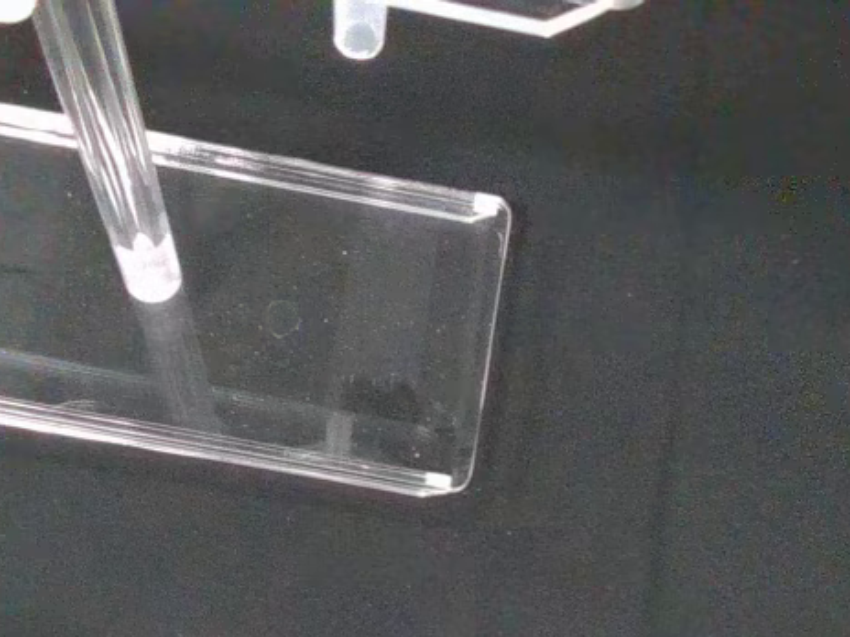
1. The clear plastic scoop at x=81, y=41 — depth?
Roughly 22.0 centimeters.
